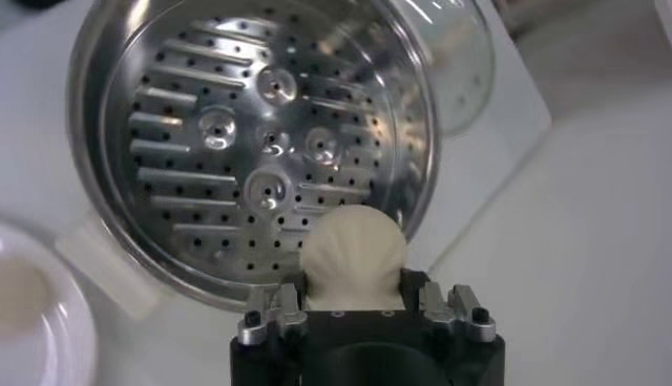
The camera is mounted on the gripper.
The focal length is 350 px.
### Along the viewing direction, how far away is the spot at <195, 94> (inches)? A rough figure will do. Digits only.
12

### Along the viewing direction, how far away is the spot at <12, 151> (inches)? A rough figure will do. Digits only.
15

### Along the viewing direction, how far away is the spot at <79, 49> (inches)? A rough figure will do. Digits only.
9

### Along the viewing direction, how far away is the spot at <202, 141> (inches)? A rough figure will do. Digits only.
12

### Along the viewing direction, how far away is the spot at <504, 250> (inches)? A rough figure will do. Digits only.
21

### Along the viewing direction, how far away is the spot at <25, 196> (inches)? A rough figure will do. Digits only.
15

